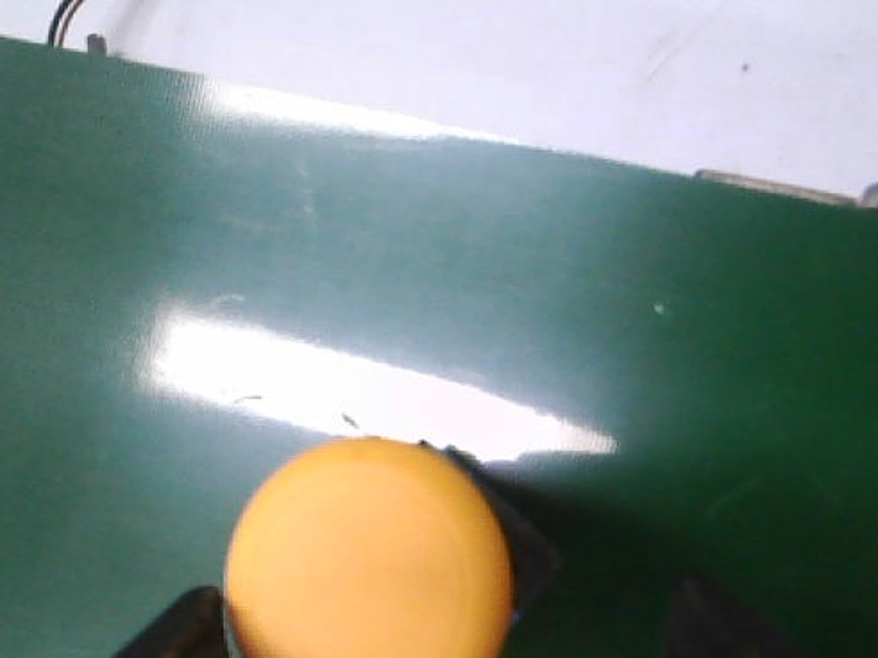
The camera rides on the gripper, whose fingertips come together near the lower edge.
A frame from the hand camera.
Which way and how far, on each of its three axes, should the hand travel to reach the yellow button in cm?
left by 1.2 cm, up by 1.5 cm, back by 0.5 cm
